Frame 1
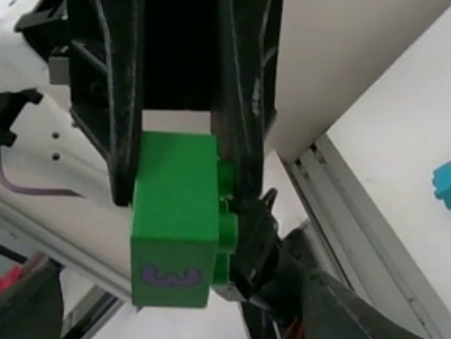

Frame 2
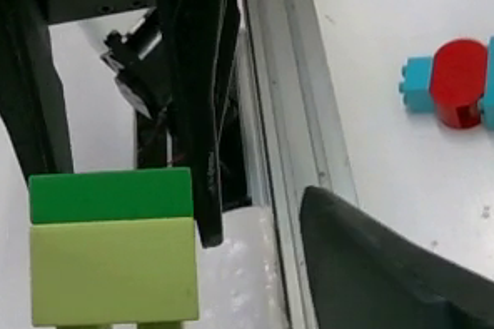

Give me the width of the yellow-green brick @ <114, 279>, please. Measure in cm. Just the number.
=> 1.8
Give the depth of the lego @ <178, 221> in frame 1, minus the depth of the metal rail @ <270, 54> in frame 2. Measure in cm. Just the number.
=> -50.4
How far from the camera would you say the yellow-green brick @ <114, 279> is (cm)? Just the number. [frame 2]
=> 12.3
